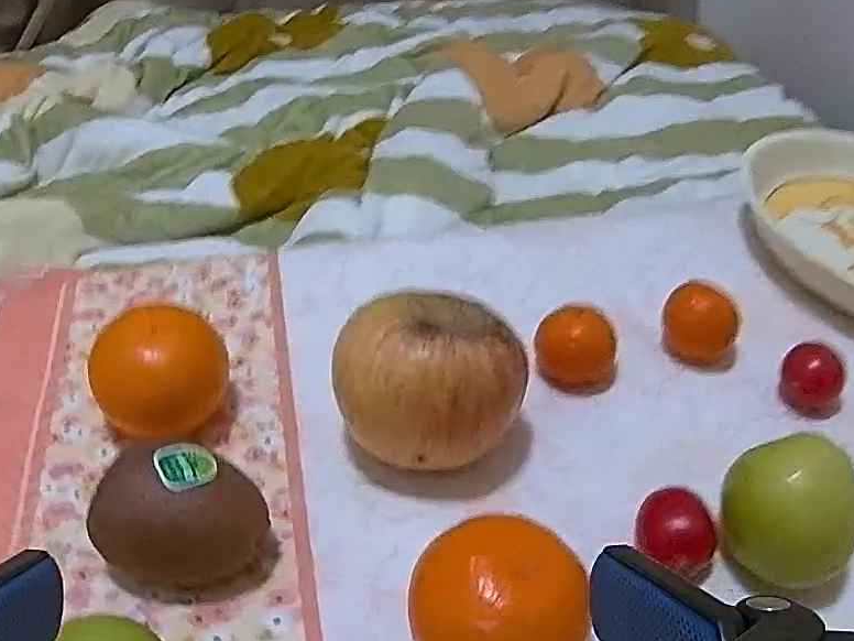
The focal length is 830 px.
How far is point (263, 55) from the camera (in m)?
1.18
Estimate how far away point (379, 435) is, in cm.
29.4
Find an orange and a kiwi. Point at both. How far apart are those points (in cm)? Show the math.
Orange: pixel (495, 594), depth ~ 23.0 cm
Kiwi: pixel (172, 519), depth ~ 26.7 cm
Offset across the image ~ 10.1 cm
Depth offset = 26.7 - 23.0 = 3.7 cm
Total distance = sqrt(offset across the image**2 + depth offset**2) = sqrt(10.1**2 + 3.7**2) = 10.8 cm
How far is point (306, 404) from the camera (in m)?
0.35
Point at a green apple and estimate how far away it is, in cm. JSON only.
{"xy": [789, 499], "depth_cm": 23.9}
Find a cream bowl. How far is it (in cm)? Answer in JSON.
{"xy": [789, 156], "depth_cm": 45.4}
